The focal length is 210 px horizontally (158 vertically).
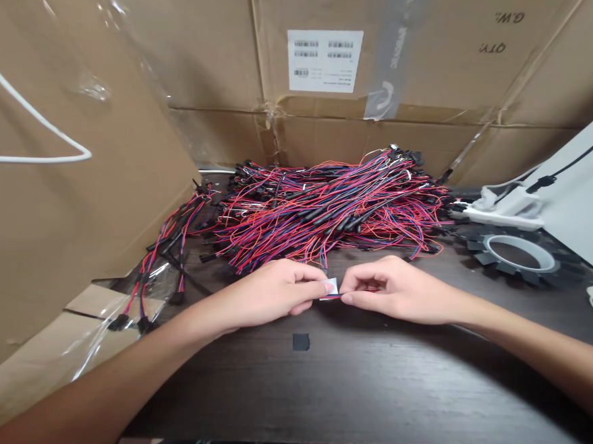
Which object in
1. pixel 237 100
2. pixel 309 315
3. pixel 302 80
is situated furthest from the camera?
pixel 237 100

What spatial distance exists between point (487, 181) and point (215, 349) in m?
0.602

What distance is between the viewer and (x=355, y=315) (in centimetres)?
23.5

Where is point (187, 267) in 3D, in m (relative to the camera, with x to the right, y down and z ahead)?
(-0.153, 0.088, 0.308)

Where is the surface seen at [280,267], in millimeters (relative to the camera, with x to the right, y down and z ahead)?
(-15, 58, 199)

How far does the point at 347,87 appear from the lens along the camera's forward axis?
1.084ft

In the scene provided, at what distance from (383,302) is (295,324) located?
0.110 m

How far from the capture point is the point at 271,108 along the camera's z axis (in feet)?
1.244

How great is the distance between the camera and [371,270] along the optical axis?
0.642ft

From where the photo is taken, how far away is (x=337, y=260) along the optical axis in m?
0.306

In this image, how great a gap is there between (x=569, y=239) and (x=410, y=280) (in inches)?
15.54

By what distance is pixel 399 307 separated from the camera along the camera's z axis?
16.8 centimetres

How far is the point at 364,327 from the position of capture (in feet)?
0.736

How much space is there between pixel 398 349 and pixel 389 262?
125 millimetres

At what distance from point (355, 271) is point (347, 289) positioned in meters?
0.028

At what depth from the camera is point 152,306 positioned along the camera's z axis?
260mm

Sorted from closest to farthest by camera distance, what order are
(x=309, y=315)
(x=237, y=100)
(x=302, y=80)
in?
(x=309, y=315) → (x=302, y=80) → (x=237, y=100)

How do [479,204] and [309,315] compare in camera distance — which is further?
[479,204]

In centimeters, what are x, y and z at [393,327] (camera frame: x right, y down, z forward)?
(10.8, 15.8, 22.3)

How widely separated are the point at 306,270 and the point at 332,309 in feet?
0.277

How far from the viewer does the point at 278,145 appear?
0.447 m

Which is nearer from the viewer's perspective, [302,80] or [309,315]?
[309,315]

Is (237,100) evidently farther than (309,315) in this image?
Yes
